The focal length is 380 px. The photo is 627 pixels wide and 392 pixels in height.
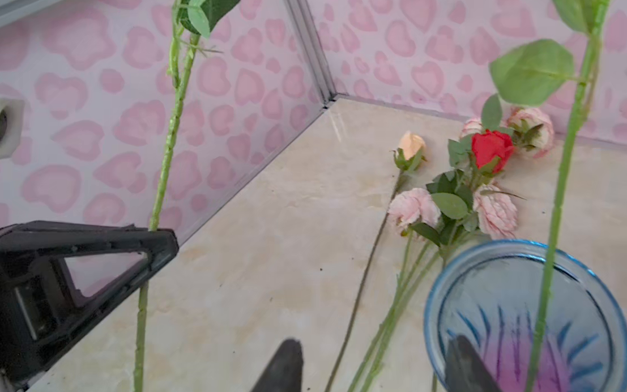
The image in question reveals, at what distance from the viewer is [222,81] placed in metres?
0.76

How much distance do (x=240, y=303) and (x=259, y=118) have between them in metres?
0.40

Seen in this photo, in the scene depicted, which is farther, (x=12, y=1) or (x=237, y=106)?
(x=237, y=106)

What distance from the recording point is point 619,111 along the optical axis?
0.48 m

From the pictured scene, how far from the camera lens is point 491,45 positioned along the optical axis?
55.9 centimetres

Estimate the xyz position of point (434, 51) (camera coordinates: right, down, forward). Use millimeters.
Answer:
(222, -246, 644)

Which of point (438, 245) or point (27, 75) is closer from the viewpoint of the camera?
point (438, 245)

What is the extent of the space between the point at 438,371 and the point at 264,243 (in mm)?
456

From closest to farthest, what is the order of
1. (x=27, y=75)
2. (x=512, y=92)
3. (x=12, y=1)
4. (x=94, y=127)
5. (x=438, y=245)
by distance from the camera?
(x=512, y=92) → (x=438, y=245) → (x=12, y=1) → (x=27, y=75) → (x=94, y=127)

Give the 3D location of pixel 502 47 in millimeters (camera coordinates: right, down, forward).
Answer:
(304, -222, 549)

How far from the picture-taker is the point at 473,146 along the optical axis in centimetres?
48.2

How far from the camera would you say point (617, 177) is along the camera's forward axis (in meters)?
0.46

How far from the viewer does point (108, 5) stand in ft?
1.99

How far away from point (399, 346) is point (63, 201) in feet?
1.79

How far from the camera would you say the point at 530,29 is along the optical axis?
0.50 m

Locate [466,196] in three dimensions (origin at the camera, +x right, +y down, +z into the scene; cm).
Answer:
(20.2, 0.0, 47.8)

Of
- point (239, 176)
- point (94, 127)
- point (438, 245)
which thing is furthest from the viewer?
point (239, 176)

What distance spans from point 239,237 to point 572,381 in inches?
21.12

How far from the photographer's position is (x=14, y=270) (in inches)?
8.44

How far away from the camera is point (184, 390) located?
1.700ft

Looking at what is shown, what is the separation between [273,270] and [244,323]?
0.252 ft

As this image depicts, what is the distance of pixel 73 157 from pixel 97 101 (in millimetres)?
88

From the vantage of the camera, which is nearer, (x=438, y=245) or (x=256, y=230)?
(x=438, y=245)
